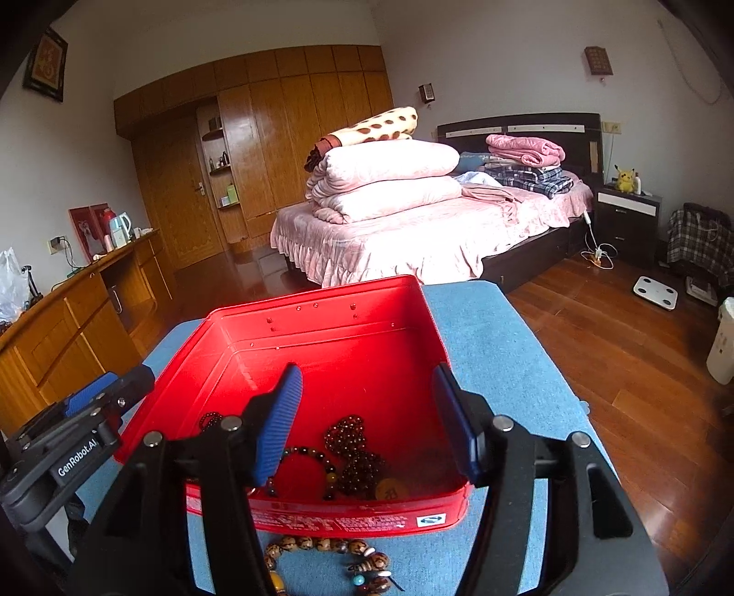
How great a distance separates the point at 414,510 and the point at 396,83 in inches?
165.59

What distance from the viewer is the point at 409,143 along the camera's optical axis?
108.8 centimetres

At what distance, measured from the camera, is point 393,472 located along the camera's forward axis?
0.554 ft

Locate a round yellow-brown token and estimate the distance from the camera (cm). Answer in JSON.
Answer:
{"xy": [391, 491], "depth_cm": 14.9}

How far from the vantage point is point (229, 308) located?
304 millimetres

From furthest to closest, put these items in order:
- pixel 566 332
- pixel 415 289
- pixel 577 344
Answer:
pixel 566 332
pixel 577 344
pixel 415 289

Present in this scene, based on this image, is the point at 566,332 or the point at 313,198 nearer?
the point at 566,332

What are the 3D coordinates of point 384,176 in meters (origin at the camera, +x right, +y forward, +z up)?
(0.069, 1.067, 0.502)

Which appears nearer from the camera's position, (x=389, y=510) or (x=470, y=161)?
(x=389, y=510)

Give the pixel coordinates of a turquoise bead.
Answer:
(358, 581)

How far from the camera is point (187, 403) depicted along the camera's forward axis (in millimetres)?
224

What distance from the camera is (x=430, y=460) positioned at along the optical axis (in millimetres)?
172

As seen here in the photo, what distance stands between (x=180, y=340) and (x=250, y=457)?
0.434 metres

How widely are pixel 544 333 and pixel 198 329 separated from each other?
1165mm

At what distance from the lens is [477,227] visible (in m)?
1.039

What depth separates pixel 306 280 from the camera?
2039mm

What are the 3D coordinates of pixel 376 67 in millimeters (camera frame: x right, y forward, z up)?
(120, 2903, 3214)

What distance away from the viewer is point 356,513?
102 millimetres

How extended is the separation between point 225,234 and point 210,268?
55.5 centimetres
